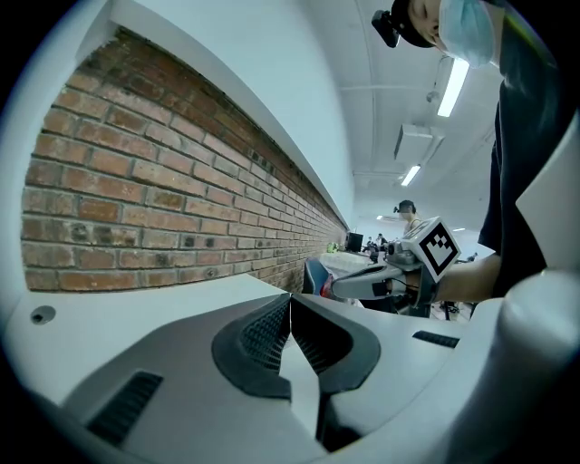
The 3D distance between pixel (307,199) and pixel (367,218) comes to 3975mm.
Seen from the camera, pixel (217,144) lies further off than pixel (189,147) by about 80mm.
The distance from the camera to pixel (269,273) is 844mm.
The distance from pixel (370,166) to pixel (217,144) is 3943mm.
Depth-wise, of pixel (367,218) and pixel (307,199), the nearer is pixel (307,199).
